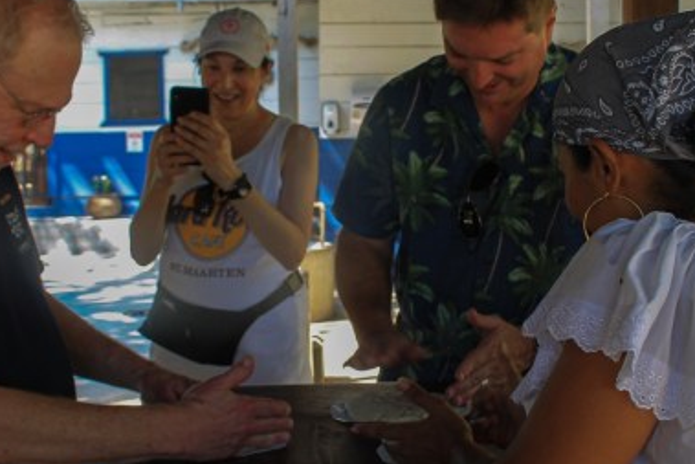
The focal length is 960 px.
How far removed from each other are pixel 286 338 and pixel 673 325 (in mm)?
2029

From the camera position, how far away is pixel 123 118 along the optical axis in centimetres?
1489

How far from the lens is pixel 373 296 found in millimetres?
2508

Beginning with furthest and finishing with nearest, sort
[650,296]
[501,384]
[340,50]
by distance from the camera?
[340,50]
[501,384]
[650,296]

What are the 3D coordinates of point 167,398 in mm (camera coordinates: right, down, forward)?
(-402, 373, 2160)

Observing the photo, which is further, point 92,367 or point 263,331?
point 263,331

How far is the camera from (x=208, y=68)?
3.25m

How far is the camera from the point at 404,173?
7.95 ft

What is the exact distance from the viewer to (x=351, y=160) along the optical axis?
2.53 meters

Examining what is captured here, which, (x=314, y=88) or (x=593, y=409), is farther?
(x=314, y=88)

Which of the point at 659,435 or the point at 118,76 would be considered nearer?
the point at 659,435

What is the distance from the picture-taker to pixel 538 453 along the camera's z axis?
1308 millimetres

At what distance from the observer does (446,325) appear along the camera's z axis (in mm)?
2351

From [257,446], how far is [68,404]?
0.41 metres

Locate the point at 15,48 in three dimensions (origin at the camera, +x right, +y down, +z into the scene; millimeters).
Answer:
(-553, -305, 1596)

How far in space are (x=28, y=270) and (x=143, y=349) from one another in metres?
5.73

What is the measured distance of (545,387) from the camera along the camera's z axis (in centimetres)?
133

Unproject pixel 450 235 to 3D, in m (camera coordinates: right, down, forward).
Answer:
(0.25, 0.01, 2.36)

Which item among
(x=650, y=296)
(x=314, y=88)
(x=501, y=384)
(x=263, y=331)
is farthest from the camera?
(x=314, y=88)

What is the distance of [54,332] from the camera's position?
75.2 inches

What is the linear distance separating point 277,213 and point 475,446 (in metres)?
1.50

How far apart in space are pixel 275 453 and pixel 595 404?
32.4 inches

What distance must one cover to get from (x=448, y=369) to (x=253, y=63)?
1.39 m
